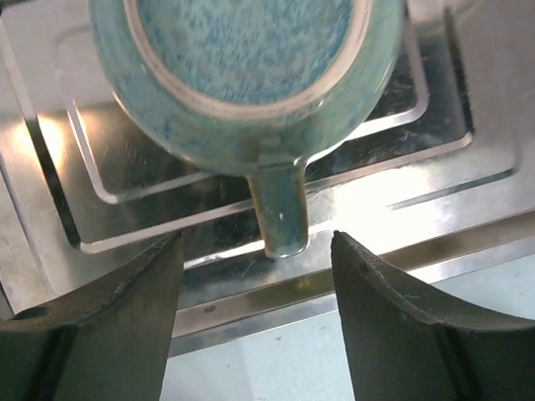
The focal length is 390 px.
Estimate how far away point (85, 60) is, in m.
0.19
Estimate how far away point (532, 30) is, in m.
0.19
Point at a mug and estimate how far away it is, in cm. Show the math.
Position in the image: (249, 62)
Opposite edges: (122, 107), (373, 107)
Size in the image = 373 - 122 = 251 px
Physical size ≈ 7.9 cm
Depth = focal length · physical size / size in the image = 390 · 7.9 / 251 = 12.3 cm
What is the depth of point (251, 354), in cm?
21.7
